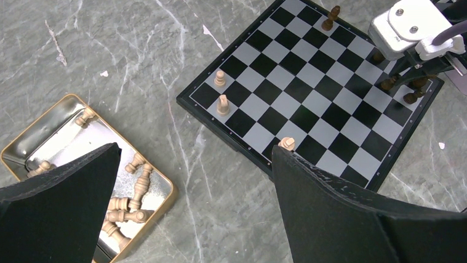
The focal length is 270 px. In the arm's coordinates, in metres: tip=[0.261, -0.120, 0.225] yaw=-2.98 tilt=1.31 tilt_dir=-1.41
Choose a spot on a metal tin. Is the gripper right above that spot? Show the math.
Metal tin: pixel (55, 141)
Going straight down, the gripper lands at: (200, 200)
Offset right in the image ~ -0.203 m
Offset up in the image ~ 0.076 m
Image right, in the arm's axes = (cos(yaw), sin(yaw)) = (cos(-2.98), sin(-2.98)) = (-0.987, -0.161)
Image up, in the arm's axes = (-sin(yaw), cos(yaw)) = (0.161, -0.987)
Move = offset right * image right + offset up * image up = -0.203 * (-0.987, -0.161) + 0.076 * (0.161, -0.987) = (0.213, -0.042) m
Goal = tip + move = (0.261, -0.120) + (0.213, -0.042) = (0.474, -0.162) m
Length of the move = sqrt(0.213**2 + (-0.042)**2) = 0.217 m
Lined up (within 0.02 m)? 0.217 >= 0.02, so no
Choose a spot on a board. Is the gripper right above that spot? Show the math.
Board: pixel (304, 93)
Going straight down, the gripper lands at: (200, 200)
Offset right in the image ~ 0.148 m
Offset up in the image ~ 0.145 m
Image right, in the arm's axes = (cos(yaw), sin(yaw)) = (cos(-2.98), sin(-2.98)) = (-0.987, -0.161)
Image up, in the arm's axes = (-sin(yaw), cos(yaw)) = (0.161, -0.987)
Move = offset right * image right + offset up * image up = 0.148 * (-0.987, -0.161) + 0.145 * (0.161, -0.987) = (-0.123, -0.167) m
Goal = tip + move = (0.261, -0.120) + (-0.123, -0.167) = (0.138, -0.287) m
Length of the move = sqrt((-0.123)**2 + (-0.167)**2) = 0.207 m
Lined up (within 0.02 m)? 0.207 >= 0.02, so no
